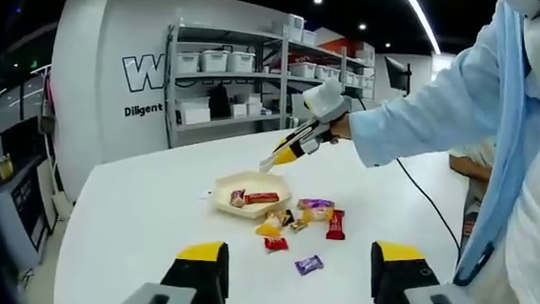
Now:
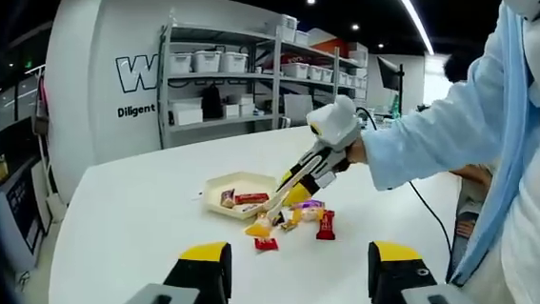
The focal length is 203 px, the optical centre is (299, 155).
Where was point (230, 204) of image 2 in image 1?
[239, 203]
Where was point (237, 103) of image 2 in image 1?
[245, 102]
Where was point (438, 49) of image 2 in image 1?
[445, 48]
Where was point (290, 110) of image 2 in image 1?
[298, 109]
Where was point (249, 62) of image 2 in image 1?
[256, 61]
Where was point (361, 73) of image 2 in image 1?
[368, 73]
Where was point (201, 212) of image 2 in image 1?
[210, 212]
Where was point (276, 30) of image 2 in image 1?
[283, 29]
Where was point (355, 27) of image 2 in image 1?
[362, 26]
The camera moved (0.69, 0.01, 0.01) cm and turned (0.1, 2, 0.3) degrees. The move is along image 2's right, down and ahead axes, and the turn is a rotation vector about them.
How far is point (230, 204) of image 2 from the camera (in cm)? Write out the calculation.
Same point in image 1: (239, 203)
Lens distortion: too large to triangulate
Estimated depth ≈ 44.1 cm
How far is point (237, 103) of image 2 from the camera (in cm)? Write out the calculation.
Same point in image 1: (245, 102)
Lens distortion: small
Corrected for the turn = (245, 102) rotated by (-0.1, -2, -0.3) degrees = (237, 102)
Disparity in y = 102 - 103 = -1 px, too small to triangulate
Estimated depth ≈ 260.6 cm
